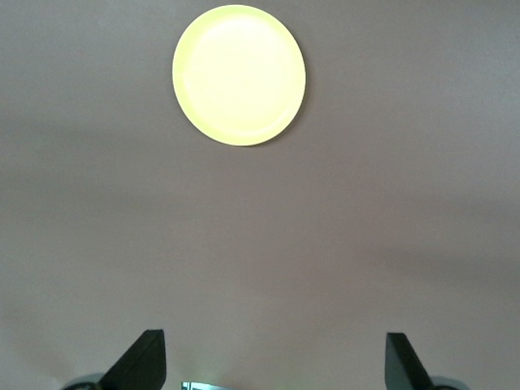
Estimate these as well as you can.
How far to the left or right of where the gripper is pointing is the yellow plate at (x=239, y=74)?
Options: 8 cm right | 8 cm left
=> 8 cm left
what is distance of the yellow plate at (x=239, y=74) to the camera
Options: 53 cm | 79 cm | 35 cm | 23 cm
=> 53 cm
